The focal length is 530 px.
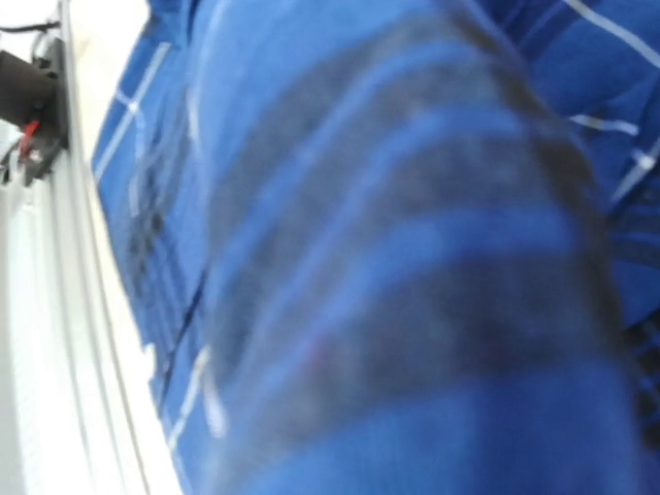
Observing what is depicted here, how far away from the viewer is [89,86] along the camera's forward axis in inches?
16.65

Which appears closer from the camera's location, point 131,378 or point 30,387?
point 131,378

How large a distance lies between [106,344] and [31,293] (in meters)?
0.13

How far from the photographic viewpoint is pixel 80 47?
47.2 cm

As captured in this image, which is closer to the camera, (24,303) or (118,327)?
(118,327)

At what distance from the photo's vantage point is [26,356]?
13.90 inches

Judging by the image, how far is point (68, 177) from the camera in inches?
15.24

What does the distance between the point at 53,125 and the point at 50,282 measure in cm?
16.3

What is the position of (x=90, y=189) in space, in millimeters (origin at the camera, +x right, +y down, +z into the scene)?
(-167, -42, 355)

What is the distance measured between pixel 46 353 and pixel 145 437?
13.2cm

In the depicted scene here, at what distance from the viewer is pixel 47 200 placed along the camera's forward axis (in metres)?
0.40

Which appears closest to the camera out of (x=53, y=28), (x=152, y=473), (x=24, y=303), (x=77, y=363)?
(x=152, y=473)

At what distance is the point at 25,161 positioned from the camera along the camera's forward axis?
0.45m

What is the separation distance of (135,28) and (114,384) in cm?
28.6

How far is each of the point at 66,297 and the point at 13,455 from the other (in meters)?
0.13

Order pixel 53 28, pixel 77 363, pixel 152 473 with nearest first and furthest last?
pixel 152 473
pixel 77 363
pixel 53 28

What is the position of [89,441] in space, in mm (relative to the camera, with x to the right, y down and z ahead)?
(-133, 109, 272)

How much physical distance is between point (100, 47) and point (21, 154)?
0.421 ft

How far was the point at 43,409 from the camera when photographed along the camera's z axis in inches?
12.37

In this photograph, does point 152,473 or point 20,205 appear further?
point 20,205

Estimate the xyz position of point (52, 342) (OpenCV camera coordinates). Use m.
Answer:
(-0.182, 0.063, 0.325)

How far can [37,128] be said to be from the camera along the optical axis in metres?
0.45

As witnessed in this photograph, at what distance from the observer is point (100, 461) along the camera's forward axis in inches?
10.29
